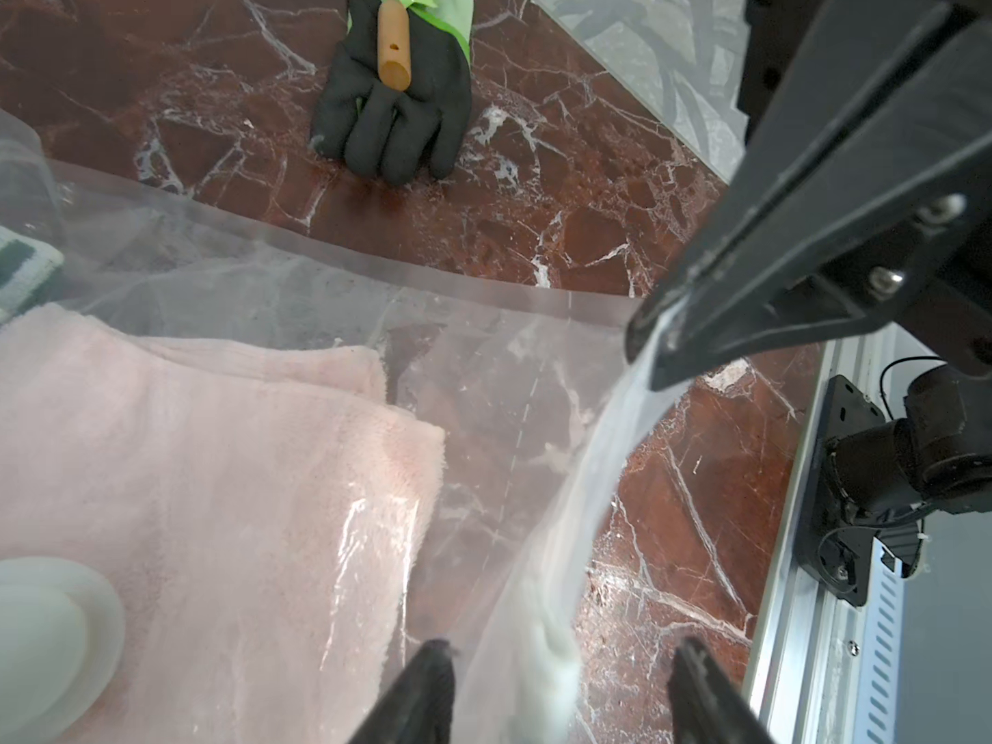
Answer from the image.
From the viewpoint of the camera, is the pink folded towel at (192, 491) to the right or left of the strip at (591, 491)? left
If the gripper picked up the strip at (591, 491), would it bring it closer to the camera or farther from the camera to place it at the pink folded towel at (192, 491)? farther
